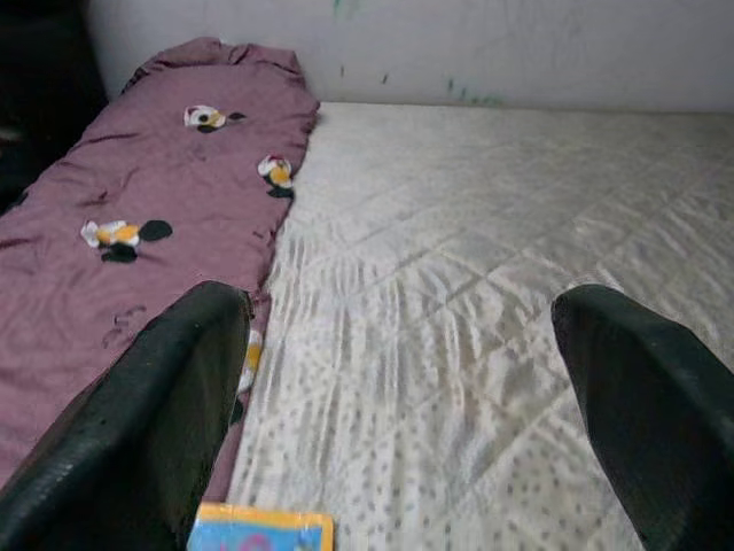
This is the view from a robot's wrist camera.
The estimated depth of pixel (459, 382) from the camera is 53.7 centimeters.
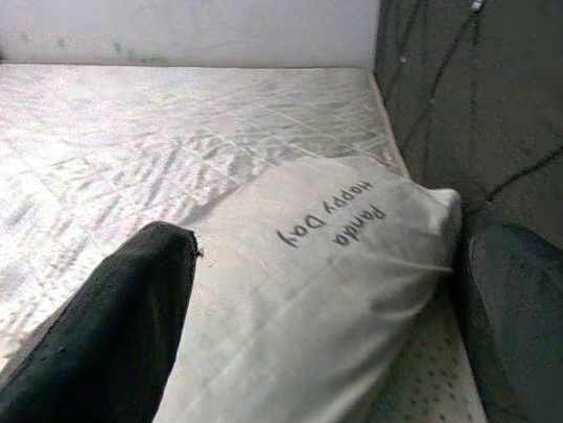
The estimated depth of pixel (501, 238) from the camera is 9.0 centimeters.
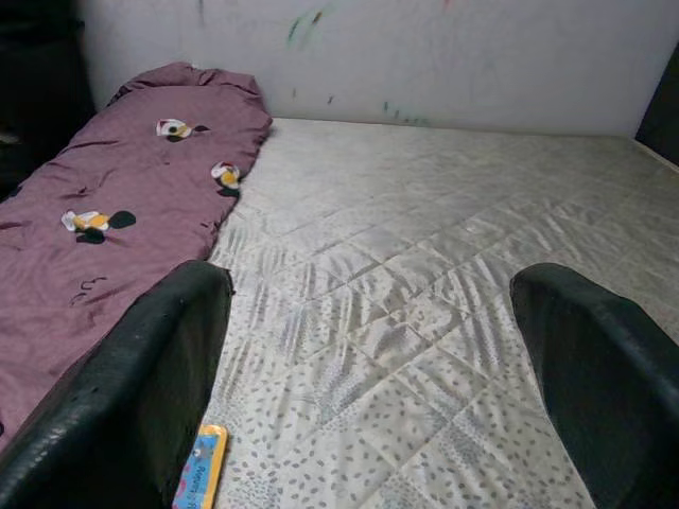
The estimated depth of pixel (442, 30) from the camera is 130.4 centimeters.
